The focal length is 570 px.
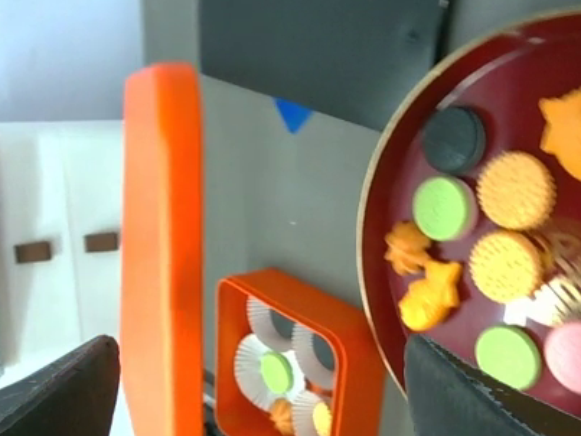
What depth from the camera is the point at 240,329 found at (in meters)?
0.61

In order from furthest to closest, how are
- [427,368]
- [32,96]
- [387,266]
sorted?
[32,96] → [387,266] → [427,368]

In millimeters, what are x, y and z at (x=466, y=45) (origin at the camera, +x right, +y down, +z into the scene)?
(110, -107, 365)

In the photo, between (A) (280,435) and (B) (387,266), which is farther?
(A) (280,435)

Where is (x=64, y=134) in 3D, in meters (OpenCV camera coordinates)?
(-0.246, -0.089, 0.615)

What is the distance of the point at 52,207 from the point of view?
1.993ft

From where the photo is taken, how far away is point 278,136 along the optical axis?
1.850 ft

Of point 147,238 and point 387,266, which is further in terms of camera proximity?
point 387,266

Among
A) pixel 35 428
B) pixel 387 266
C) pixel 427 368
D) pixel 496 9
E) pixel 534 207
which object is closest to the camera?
pixel 35 428

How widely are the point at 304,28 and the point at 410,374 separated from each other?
0.42m

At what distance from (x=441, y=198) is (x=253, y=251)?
273 millimetres

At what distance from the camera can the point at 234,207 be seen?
2.106ft

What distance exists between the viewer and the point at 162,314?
167 mm

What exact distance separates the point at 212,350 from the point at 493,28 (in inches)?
19.75

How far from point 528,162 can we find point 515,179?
13 millimetres

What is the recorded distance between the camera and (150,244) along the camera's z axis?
17.9 centimetres

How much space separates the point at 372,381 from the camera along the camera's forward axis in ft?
1.56

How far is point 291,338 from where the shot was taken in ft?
1.84

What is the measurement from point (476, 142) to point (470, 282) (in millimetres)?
99

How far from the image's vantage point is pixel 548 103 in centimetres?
34.2

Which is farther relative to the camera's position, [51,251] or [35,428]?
[51,251]

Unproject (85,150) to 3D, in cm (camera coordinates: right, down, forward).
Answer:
(-22.7, -7.4, 62.8)

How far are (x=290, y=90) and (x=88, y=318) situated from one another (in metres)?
0.35
